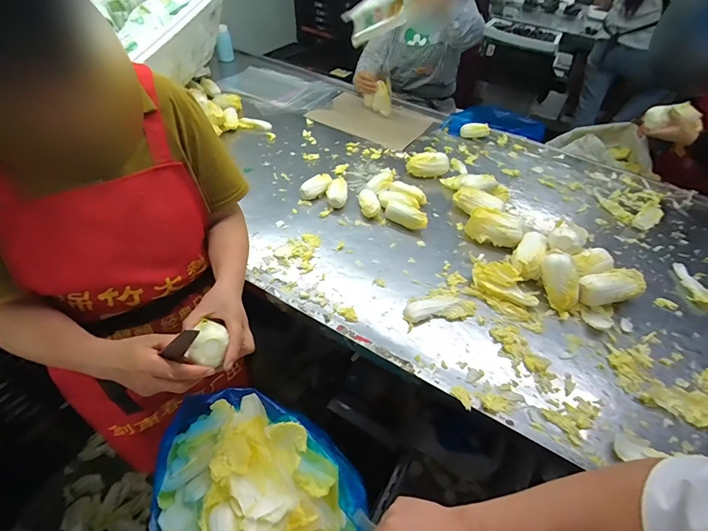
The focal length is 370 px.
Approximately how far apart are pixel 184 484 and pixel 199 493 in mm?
40

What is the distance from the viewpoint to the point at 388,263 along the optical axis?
0.914m

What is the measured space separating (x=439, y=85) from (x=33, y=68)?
151.1 centimetres

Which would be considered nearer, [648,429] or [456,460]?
[648,429]

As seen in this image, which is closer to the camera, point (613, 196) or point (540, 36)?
point (613, 196)

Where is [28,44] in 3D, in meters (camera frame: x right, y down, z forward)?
(-0.348, -0.237, 0.393)

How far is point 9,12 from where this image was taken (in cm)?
36.4

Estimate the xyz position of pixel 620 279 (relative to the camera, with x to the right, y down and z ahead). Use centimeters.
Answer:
(60.2, 3.3, 83.2)

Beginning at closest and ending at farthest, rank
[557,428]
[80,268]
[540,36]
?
[80,268] < [557,428] < [540,36]

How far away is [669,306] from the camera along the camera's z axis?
0.901 m

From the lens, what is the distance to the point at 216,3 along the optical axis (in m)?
1.174

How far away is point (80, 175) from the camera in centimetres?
52.7

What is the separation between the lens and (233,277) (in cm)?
60.0

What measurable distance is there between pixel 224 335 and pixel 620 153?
1.922m

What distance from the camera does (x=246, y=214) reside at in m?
0.996

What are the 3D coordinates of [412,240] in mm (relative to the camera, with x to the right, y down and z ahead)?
(155, -66, 984)

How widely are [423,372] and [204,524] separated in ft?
1.416

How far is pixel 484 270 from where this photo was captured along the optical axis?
34.89 inches

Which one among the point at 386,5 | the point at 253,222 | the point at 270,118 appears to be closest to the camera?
the point at 253,222

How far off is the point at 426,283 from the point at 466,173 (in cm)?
53.0

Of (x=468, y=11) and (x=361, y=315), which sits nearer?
(x=361, y=315)

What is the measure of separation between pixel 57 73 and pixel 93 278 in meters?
0.279

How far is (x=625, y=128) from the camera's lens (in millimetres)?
1493
